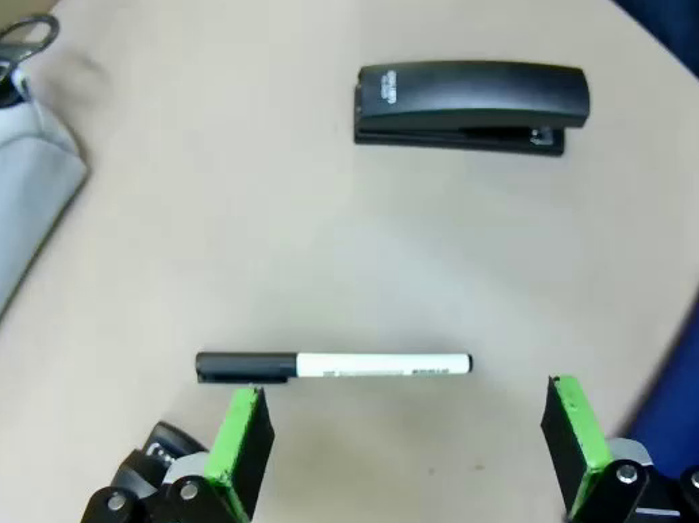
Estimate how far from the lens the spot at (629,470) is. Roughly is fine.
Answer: 0.09m
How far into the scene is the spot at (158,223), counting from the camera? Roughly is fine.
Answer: 0.25m
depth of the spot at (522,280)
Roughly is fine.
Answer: 0.26m
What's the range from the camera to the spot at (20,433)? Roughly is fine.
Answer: 0.23m
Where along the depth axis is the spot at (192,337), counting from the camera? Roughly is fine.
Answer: 0.24m
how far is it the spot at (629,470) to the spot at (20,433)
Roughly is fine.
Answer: 0.30m
